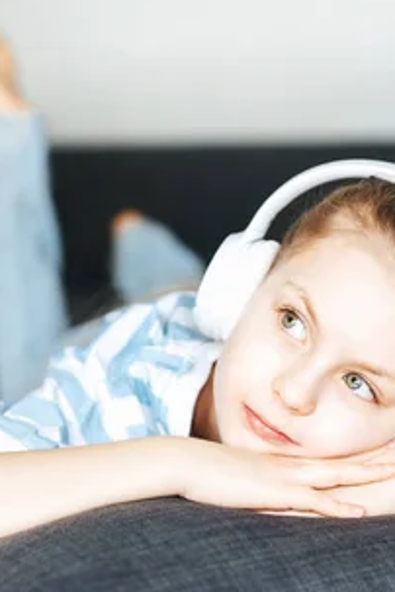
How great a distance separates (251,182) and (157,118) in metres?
0.38

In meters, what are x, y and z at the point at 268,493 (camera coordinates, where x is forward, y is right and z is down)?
(1.09, 0.06, 0.15)

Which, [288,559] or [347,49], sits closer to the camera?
[288,559]

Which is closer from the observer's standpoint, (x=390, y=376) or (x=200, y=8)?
(x=390, y=376)

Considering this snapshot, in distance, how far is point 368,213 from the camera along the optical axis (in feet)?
3.91

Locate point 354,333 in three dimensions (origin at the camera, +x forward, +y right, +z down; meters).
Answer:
(1.13, 0.13, 0.03)

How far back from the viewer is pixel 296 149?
8.44ft

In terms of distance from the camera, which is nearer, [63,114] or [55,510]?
[55,510]

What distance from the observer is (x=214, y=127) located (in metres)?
2.87

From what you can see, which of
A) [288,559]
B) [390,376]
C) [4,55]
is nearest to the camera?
[288,559]

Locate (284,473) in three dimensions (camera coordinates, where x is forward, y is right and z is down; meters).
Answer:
(1.10, 0.07, 0.14)

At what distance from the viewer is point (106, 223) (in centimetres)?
259

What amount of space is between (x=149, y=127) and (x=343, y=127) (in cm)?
39

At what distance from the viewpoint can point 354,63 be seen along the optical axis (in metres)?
2.81

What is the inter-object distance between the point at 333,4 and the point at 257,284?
5.40ft

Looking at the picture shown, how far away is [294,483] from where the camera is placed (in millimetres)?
1098

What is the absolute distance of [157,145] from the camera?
263 centimetres

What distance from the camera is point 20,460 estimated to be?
3.56 ft

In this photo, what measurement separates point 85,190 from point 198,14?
0.46m

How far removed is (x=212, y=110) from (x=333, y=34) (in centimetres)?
29

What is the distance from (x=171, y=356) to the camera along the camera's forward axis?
4.54 feet

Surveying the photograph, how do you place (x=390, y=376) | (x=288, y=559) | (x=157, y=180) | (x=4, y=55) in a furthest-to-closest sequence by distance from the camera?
(x=157, y=180) → (x=4, y=55) → (x=390, y=376) → (x=288, y=559)

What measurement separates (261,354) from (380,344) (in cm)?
10
